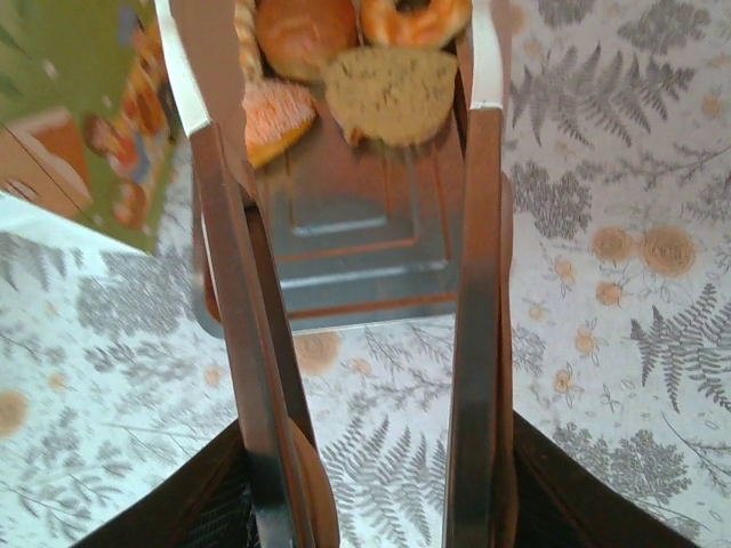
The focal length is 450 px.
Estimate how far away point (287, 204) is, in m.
0.393
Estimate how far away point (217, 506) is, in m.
0.074
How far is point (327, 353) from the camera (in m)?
0.360
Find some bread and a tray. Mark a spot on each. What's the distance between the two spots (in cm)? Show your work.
Bread: pixel (390, 91), depth ~ 37.8 cm
Tray: pixel (354, 251), depth ~ 37.5 cm
Difference across the image ~ 14.0 cm
Depth difference = 37.8 - 37.5 = 0.3 cm
Total distance = sqrt(difference across the image**2 + depth difference**2) = sqrt(14.0**2 + 0.3**2) = 14.0 cm
